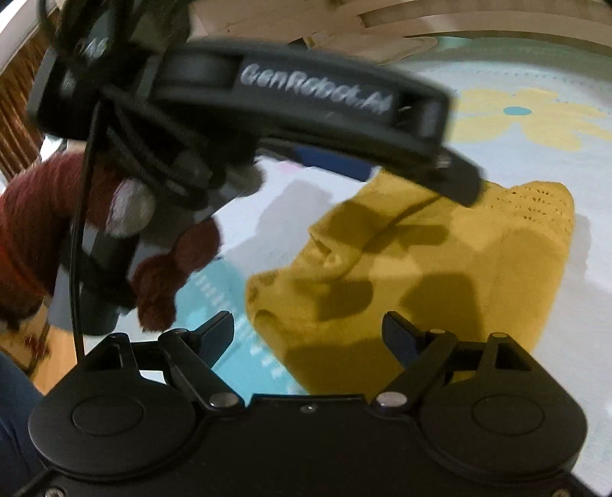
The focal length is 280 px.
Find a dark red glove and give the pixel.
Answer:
[168,275]

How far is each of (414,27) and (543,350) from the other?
3.421 feet

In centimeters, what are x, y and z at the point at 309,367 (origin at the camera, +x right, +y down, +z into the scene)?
(-0.2, 8.0, 19.4)

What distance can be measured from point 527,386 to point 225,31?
3.084ft

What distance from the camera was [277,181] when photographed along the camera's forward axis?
42.4cm

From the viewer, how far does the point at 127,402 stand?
0.049 metres

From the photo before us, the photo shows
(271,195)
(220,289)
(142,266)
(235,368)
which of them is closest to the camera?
(142,266)

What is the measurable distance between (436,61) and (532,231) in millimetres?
691

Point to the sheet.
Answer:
[230,306]

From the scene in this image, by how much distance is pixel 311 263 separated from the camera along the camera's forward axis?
0.819ft

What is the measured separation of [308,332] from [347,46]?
0.984 metres

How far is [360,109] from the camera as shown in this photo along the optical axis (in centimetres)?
6.7

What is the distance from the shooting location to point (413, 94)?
65mm

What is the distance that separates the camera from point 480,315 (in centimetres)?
17.0

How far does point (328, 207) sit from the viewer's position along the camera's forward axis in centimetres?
32.6

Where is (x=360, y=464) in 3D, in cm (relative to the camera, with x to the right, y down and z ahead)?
(0.9, 3.7, 4.0)

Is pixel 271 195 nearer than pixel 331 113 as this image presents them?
No

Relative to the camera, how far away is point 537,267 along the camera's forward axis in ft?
0.556

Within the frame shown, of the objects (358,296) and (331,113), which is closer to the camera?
(331,113)
